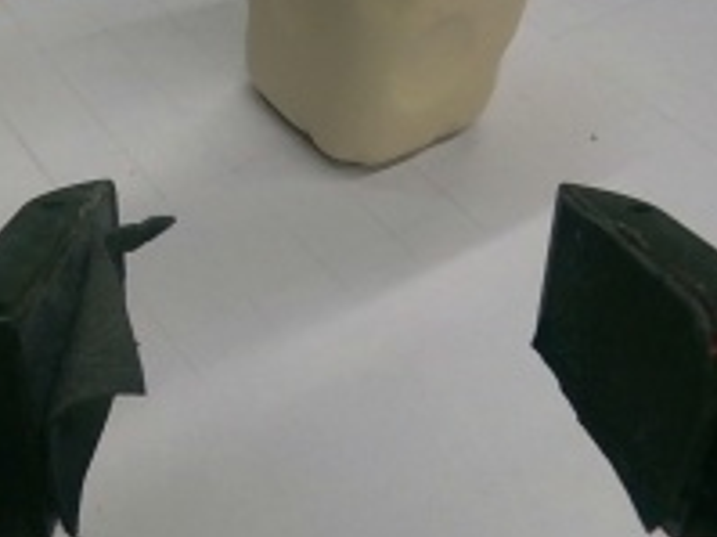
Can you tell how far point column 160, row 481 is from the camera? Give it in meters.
0.204m
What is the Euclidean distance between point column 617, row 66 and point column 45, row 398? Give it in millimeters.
347mm
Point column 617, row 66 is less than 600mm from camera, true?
yes
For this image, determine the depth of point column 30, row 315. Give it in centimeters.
7.5cm
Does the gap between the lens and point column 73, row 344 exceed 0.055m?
yes
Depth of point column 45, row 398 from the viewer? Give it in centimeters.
7.9cm
